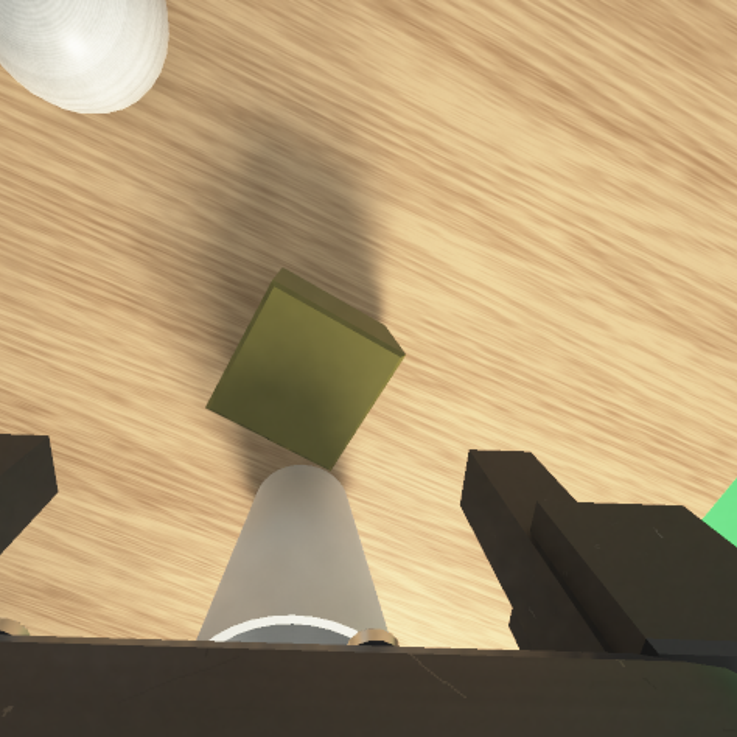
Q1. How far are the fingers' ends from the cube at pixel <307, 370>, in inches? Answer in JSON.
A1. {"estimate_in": 2.1}

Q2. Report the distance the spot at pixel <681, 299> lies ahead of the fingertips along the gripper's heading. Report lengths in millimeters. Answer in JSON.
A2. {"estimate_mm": 103}

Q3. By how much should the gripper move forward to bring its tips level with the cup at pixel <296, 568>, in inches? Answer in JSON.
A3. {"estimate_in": 0.9}

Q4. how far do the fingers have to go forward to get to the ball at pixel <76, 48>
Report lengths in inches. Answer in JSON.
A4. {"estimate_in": 2.2}

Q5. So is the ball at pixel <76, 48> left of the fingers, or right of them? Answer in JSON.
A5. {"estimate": "left"}

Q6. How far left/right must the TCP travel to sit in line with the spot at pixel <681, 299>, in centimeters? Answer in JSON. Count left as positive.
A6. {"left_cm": -17.1}

